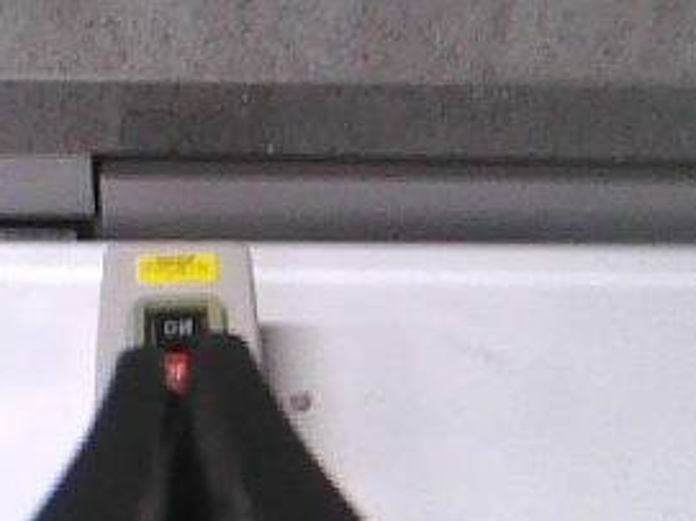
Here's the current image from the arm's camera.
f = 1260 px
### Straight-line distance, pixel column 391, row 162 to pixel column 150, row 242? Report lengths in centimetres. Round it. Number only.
12

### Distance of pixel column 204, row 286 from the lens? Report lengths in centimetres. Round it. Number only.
47

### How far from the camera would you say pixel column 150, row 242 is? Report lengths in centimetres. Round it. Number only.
57

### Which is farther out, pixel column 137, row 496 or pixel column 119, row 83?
pixel column 119, row 83

